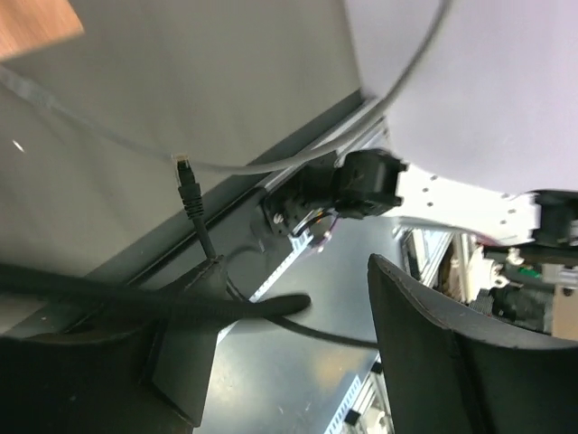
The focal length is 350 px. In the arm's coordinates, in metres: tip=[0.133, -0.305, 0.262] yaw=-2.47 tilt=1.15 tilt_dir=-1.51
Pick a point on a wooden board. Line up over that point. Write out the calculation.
Wooden board: pixel (32, 24)
Spot straight below the gripper: (71, 235)
Gap right in the picture ≈ -0.030 m
Gap up in the picture ≈ 0.161 m
Picture right, in the arm's axes = (cos(yaw), sin(yaw)) = (cos(-2.47), sin(-2.47)) = (-0.783, -0.622)
Picture up, in the arm's axes = (-sin(yaw), cos(yaw)) = (0.622, -0.783)
Move = gap right × picture right + gap up × picture up = -0.030 × (-0.783, -0.622) + 0.161 × (0.622, -0.783) = (0.124, -0.107) m
Target = tip + move = (0.133, -0.305) + (0.124, -0.107) = (0.257, -0.412) m
Distance to move = √(0.124² + (-0.107)²) = 0.164 m
Lined up to begin with (within 0.02 m)? 0.164 ≥ 0.02, so no
